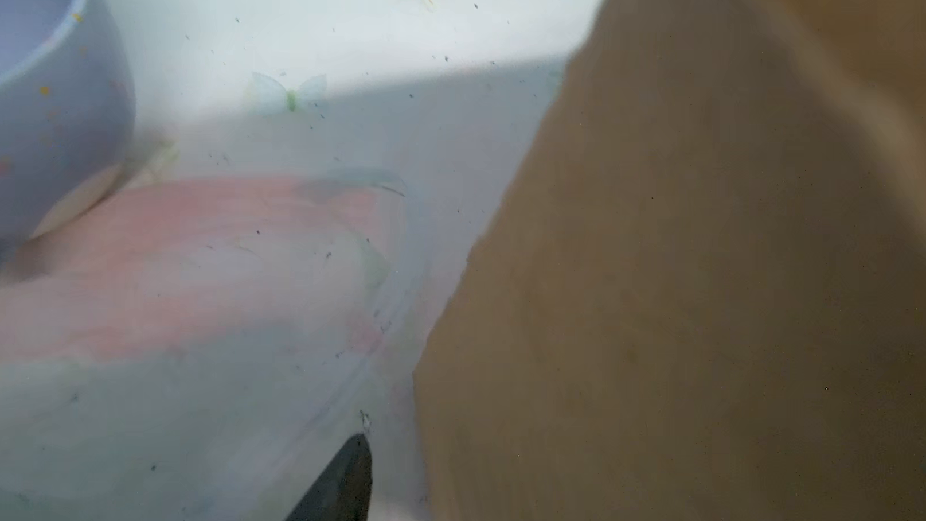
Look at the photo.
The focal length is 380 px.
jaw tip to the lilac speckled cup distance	15.1 cm
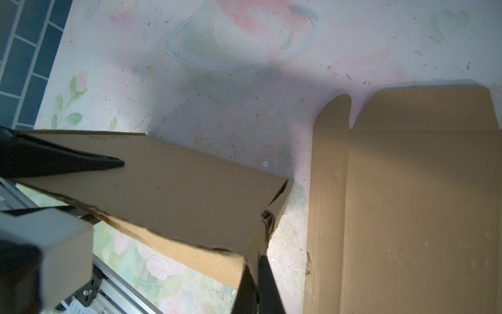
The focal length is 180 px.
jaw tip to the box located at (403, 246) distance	23.6 cm
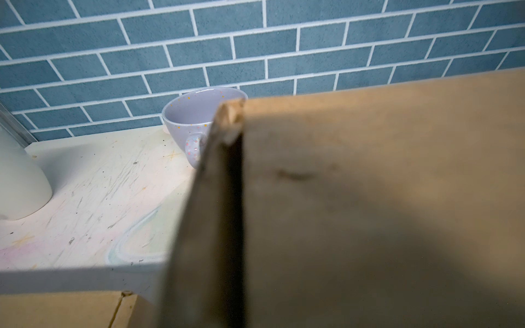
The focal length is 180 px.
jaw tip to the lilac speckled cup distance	27.3 cm
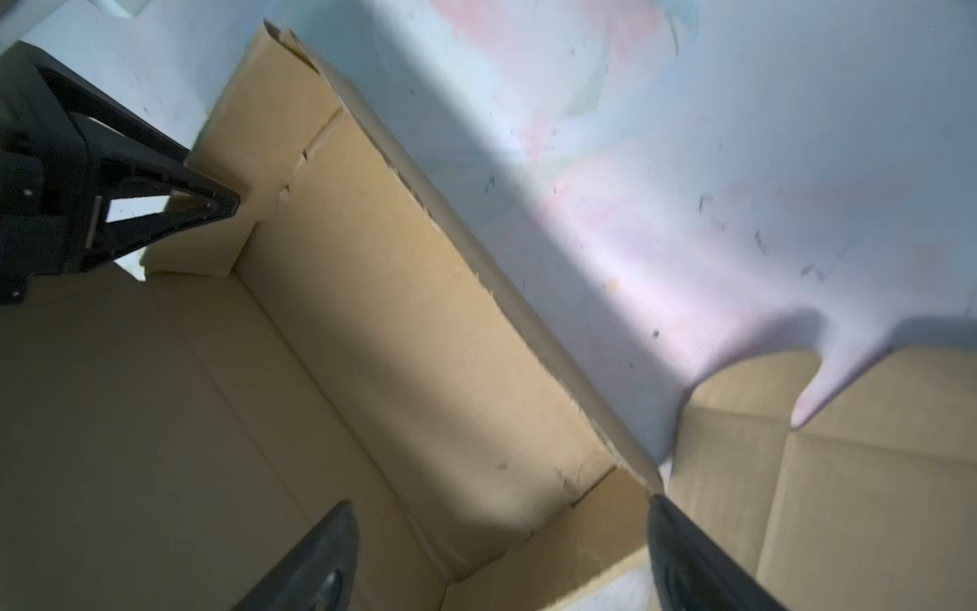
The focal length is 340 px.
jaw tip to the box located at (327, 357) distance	19.3 cm
